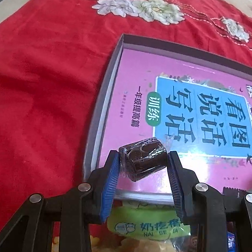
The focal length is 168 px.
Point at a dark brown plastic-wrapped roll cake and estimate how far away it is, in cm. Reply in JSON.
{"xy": [143, 161], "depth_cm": 10.9}
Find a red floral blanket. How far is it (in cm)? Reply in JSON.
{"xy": [34, 67], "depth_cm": 18.8}
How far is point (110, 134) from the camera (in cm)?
18.5
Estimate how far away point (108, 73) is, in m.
0.197
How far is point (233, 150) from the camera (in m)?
0.205
